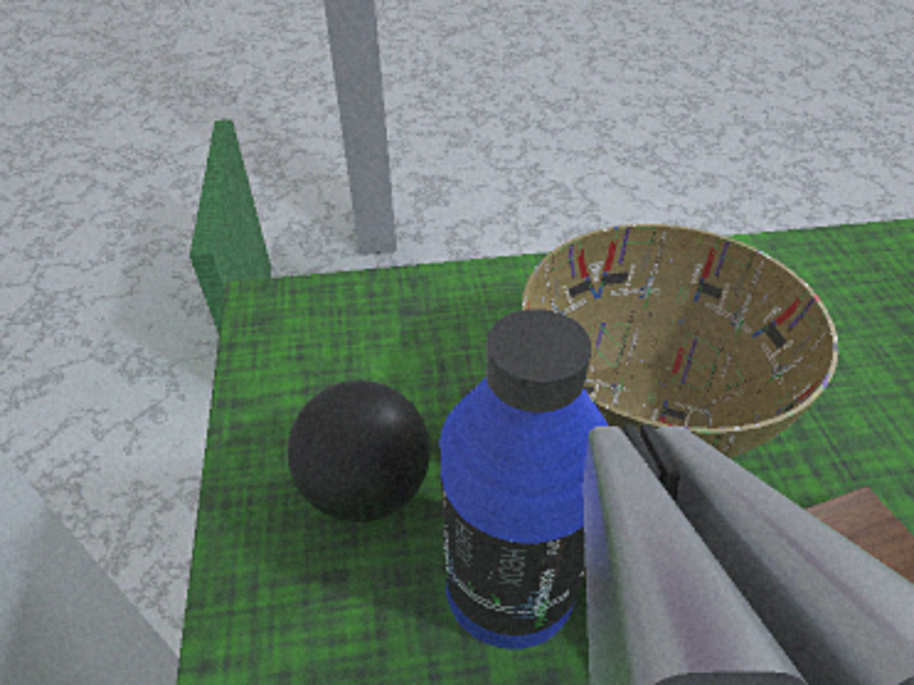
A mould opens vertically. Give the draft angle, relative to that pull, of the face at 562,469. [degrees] 29
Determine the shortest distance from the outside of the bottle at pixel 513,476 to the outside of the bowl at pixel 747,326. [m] 0.025
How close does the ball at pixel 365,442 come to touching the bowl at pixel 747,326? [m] 0.057
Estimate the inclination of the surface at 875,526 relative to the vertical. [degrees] 90
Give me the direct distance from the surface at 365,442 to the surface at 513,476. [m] 0.099
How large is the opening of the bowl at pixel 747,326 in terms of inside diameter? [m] 0.140
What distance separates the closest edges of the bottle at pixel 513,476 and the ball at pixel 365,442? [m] 0.025
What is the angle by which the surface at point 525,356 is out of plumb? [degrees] 90
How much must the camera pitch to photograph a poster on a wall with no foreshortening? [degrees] 44
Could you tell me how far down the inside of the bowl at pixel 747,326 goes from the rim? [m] 0.070
